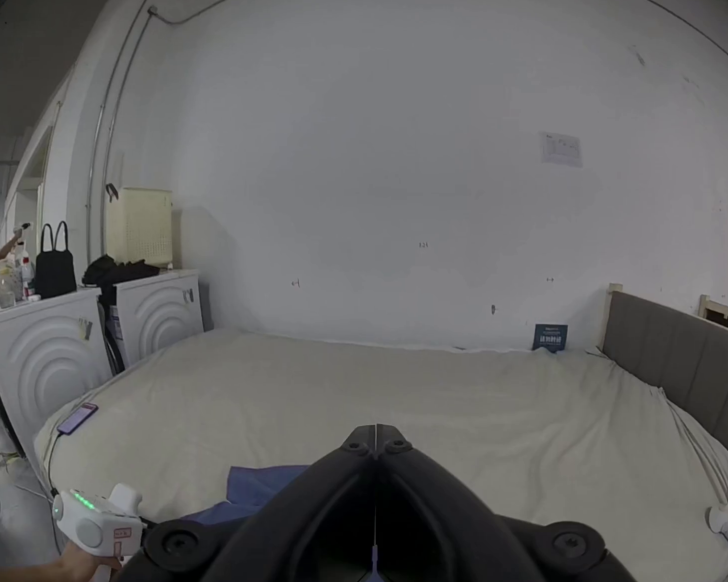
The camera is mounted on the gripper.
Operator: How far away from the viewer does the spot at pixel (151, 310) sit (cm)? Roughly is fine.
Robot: Approximately 113 centimetres.
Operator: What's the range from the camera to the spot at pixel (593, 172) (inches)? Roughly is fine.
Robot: Depth: 39 inches.
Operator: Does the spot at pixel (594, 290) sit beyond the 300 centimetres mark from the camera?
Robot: No.
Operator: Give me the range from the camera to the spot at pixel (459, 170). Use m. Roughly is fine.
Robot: 1.18 metres from the camera.
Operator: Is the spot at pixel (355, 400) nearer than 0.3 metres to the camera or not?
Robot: No.
